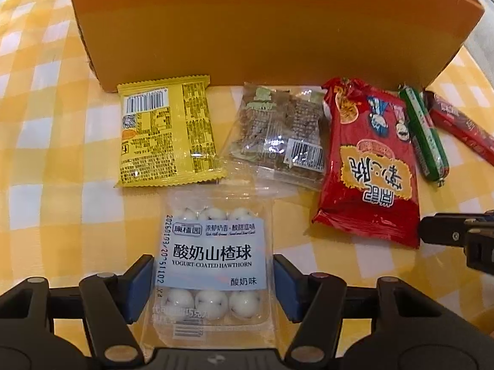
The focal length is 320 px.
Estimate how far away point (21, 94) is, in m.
0.230
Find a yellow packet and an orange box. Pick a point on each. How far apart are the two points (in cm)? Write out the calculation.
Yellow packet: at (168, 136), depth ≈ 20.0 cm
Orange box: at (257, 26), depth ≈ 18.2 cm
Gap in the image plane ≈ 9.0 cm
Depth gap = 20.0 − 18.2 = 1.8 cm
Straight-line distance = √(gap in the image plane² + depth gap²) = √(9.0² + 1.8²) = 9.2 cm
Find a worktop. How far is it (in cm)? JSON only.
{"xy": [15, 166], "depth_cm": 19.8}
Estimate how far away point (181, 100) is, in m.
0.213
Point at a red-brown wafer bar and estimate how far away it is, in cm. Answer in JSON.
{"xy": [467, 130], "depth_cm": 21.8}
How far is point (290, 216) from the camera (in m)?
0.198
